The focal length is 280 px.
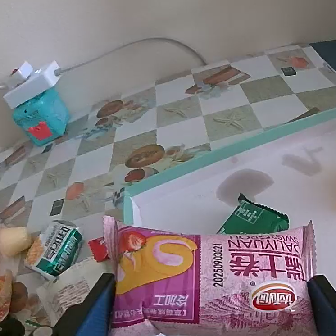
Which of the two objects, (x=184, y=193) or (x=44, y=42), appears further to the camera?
(x=44, y=42)

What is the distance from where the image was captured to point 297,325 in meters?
0.081

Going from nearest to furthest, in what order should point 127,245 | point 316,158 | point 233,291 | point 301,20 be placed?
point 233,291
point 127,245
point 316,158
point 301,20

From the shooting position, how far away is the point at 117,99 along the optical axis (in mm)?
503

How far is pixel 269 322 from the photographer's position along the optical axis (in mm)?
82

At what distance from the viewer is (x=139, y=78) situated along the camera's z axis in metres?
0.502

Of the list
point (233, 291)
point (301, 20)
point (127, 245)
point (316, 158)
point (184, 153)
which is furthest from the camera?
point (301, 20)

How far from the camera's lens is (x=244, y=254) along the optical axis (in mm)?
95

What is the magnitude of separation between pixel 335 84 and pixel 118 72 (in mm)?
370

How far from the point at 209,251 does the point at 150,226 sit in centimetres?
17.8

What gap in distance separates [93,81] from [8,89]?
16.5 cm

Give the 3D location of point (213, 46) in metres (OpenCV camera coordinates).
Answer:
(0.077, -0.223, 0.468)

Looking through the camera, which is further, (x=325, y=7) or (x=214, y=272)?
(x=325, y=7)

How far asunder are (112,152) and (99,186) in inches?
2.49

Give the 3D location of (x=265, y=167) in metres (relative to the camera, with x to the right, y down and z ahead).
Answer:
(0.100, -0.002, 0.275)

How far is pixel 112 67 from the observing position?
0.483 meters

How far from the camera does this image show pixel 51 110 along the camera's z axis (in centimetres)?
46.2

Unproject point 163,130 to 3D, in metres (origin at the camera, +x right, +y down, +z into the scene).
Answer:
(-0.007, -0.052, 0.382)

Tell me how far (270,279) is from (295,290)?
11 mm

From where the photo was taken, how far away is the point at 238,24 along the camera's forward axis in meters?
0.439

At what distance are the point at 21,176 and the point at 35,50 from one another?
22.8cm

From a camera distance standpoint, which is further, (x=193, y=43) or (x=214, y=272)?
(x=193, y=43)

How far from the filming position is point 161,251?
10.2 centimetres
